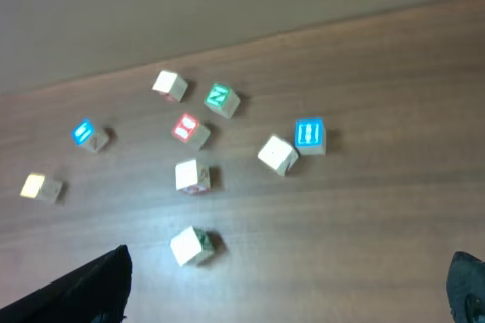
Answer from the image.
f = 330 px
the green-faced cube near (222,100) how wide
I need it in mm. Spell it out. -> Forty millimetres
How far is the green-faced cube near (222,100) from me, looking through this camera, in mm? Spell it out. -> Four hundred sixteen millimetres
